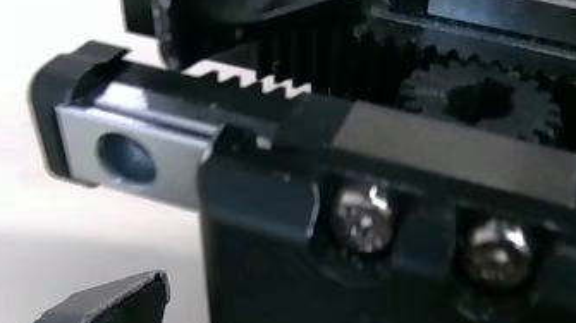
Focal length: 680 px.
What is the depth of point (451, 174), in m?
0.05
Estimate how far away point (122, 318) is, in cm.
8.0
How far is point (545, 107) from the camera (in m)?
0.07
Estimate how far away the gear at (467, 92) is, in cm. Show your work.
Physical span ≈ 1.6 cm
Edges: (408, 77), (560, 116)
Apparent span = sqrt((560 - 408)^2 + (116 - 77)^2) = 157 px
Distance = focal length * physical span / apparent span = 680 * 1.6 / 157 = 6.9 cm
